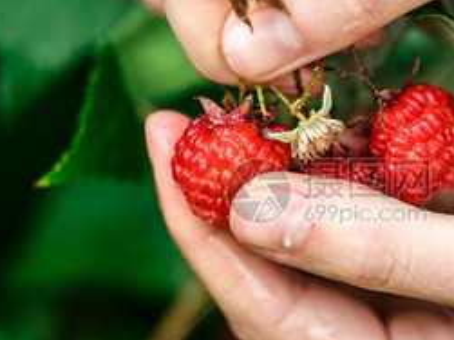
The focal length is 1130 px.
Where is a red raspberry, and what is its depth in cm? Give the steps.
Location: (223, 158)
Opposite edges: (187, 201), (257, 118)
Size in pixels = √((257 − 187)² + (201 − 118)²) = 109 px
True size ≈ 1.9 cm
Distance = focal length × true size ÷ size in pixels = 1130 × 1.9 ÷ 109 = 19.7 cm
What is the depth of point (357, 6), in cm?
18.3
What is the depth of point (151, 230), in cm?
29.7
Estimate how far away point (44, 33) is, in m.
0.259
